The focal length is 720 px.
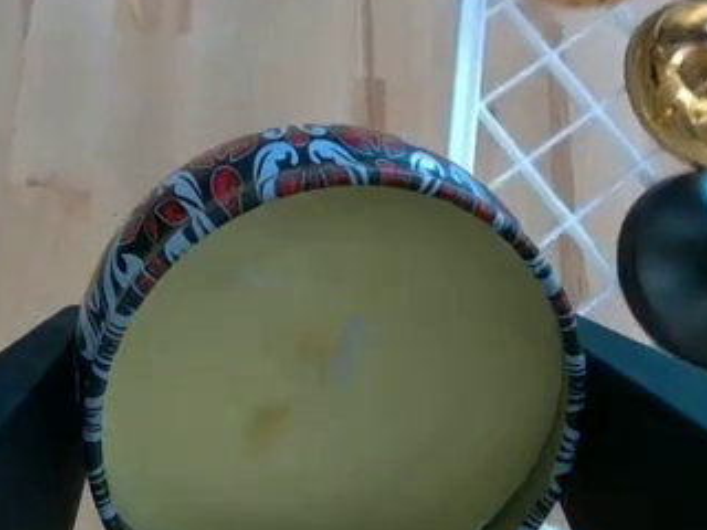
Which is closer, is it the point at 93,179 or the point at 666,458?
the point at 666,458

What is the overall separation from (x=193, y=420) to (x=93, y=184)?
298mm

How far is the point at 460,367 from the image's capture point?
9.5 cm

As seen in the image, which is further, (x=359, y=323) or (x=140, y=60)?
(x=140, y=60)

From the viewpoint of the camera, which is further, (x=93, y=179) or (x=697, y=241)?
(x=93, y=179)

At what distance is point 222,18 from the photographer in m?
0.39

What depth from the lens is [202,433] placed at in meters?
0.09

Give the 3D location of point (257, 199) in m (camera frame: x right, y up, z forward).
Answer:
(-0.011, 0.007, 0.077)

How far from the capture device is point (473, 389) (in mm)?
96

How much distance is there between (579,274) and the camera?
409 millimetres

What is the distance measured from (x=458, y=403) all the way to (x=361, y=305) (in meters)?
0.02

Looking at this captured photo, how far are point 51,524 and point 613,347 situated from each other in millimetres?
71

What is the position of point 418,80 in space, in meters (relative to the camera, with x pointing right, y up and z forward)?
(0.035, 0.105, 0.412)

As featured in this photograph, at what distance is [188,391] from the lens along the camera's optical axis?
8.7cm

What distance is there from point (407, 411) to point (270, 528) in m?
0.02

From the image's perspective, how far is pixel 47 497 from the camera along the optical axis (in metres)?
0.08

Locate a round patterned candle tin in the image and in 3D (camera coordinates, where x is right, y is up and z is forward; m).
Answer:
(330, 369), at (-0.003, -0.013, 0.092)

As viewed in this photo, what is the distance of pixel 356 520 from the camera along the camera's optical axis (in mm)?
98
